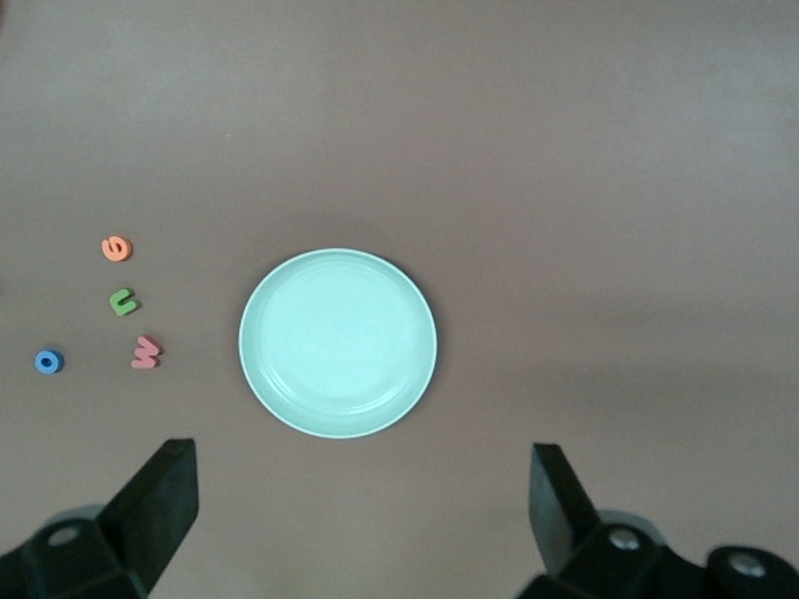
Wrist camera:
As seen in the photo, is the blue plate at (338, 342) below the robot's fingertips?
No.

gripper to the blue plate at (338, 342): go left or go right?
The blue plate at (338, 342)? left.

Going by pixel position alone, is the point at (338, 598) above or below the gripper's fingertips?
The point at (338, 598) appears below the gripper's fingertips in the picture.

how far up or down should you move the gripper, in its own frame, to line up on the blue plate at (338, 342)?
Shift 86 mm down.

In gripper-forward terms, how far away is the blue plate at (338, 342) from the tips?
Something like 419 mm.

